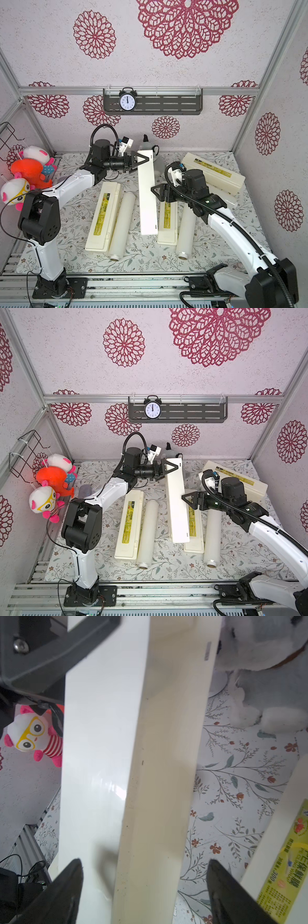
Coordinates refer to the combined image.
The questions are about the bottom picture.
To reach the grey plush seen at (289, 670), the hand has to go right.
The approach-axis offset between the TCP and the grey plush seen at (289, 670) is 202 mm.
